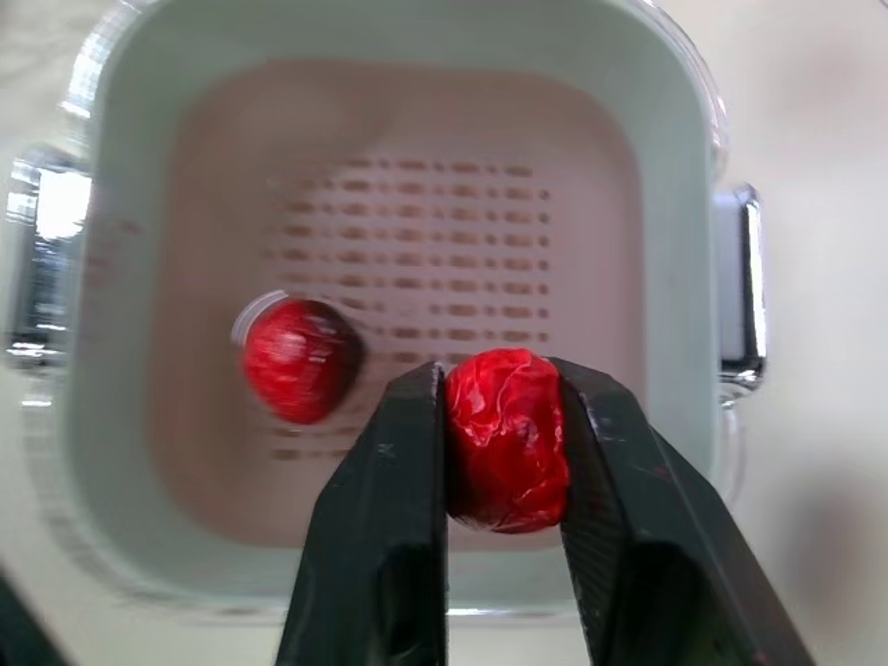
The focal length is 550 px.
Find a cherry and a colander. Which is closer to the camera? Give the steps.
Cherry: pixel (508, 444), depth: about 7.6 cm
Colander: pixel (458, 207), depth: about 16.4 cm
Comparison: 7.6 < 16.4
Closer: cherry
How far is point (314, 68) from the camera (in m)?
0.146
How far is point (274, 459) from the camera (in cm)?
15.1
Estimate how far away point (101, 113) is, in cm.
12.2
